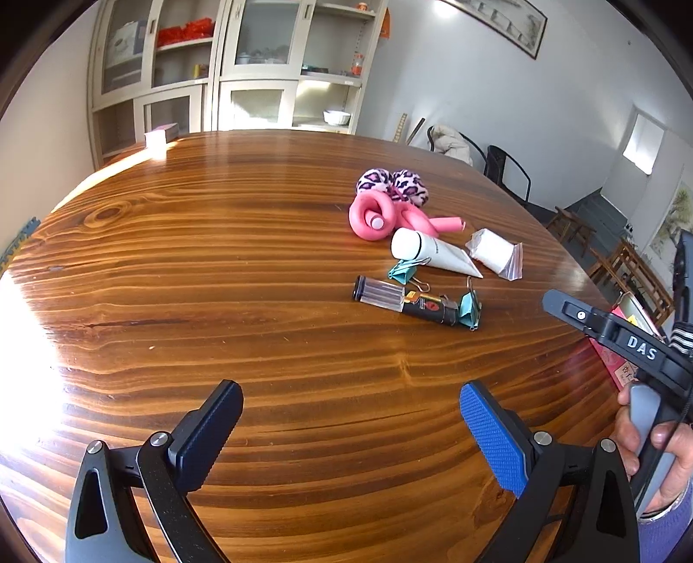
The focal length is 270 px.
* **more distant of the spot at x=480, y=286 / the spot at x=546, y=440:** The spot at x=480, y=286.
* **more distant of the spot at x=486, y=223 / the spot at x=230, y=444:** The spot at x=486, y=223.
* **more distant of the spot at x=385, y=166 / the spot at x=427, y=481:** The spot at x=385, y=166.
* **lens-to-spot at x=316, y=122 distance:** 137 cm.
